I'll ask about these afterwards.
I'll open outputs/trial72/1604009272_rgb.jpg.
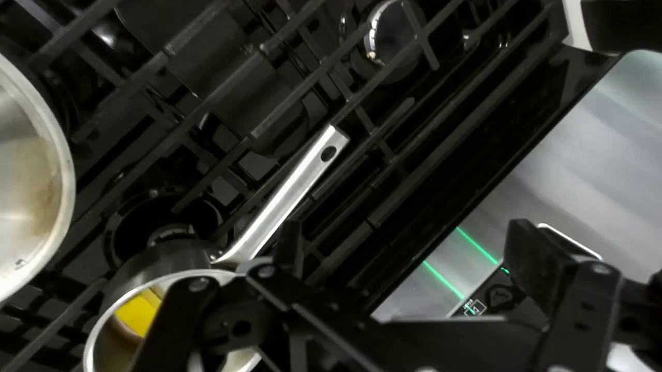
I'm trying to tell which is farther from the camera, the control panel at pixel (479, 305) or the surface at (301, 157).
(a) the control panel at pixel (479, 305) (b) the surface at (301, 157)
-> a
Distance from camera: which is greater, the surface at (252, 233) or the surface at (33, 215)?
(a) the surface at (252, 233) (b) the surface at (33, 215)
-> a
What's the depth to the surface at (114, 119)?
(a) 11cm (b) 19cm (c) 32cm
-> c
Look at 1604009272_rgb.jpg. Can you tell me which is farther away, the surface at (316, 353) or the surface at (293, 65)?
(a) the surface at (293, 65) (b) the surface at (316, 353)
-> a
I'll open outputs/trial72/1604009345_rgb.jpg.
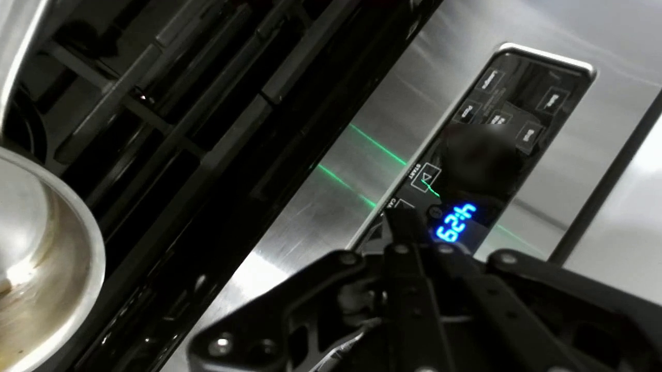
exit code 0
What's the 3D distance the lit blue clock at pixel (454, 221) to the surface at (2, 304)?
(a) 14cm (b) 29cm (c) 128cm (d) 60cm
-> b
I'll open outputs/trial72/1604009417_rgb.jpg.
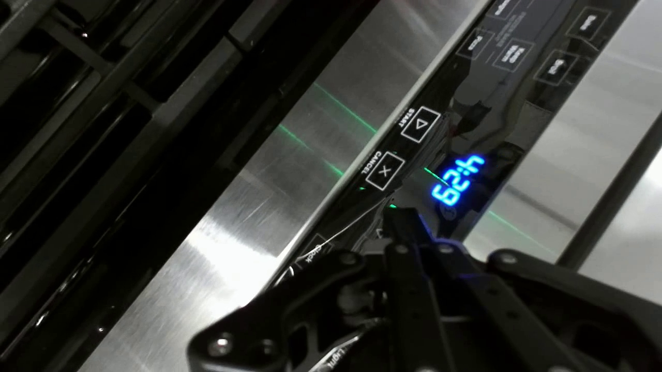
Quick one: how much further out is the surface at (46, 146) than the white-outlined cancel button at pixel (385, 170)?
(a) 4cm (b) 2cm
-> a
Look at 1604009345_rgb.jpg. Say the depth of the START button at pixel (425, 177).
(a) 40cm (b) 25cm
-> b
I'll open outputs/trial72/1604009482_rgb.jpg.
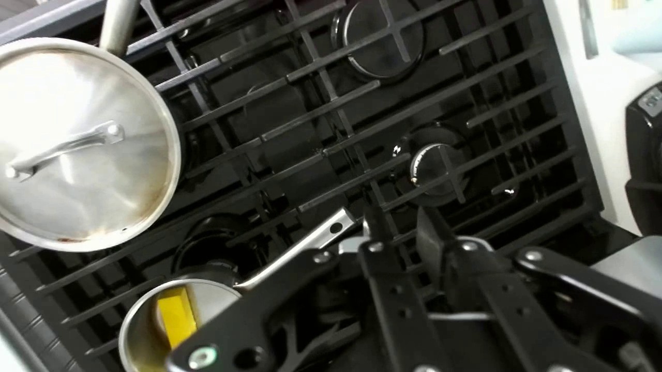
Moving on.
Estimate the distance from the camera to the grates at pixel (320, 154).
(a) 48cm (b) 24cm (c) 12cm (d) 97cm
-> a
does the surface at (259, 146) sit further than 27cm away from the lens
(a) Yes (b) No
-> a
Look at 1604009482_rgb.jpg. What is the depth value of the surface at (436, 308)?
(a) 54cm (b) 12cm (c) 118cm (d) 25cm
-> a
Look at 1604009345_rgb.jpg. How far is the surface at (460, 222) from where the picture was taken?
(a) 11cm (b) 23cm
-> b
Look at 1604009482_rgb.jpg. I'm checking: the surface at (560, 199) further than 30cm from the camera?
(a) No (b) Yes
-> b
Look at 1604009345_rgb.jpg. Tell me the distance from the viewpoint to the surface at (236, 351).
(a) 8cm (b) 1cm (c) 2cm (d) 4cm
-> a
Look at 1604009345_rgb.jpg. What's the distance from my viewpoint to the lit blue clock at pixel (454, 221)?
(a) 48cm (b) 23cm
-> b
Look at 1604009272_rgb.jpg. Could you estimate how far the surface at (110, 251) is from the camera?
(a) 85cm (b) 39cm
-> b
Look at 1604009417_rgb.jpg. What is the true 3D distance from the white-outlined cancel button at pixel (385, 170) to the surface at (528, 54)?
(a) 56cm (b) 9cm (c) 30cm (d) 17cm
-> b
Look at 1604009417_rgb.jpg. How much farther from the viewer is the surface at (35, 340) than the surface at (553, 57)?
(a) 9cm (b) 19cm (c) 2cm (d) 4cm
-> a
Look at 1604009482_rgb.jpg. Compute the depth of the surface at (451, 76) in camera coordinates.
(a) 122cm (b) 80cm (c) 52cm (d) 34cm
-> c
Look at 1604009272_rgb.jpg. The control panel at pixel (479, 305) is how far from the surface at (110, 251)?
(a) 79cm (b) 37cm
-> b
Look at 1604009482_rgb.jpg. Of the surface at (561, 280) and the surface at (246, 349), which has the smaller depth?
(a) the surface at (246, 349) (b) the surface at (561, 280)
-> a
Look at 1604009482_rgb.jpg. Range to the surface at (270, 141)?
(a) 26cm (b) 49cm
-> b
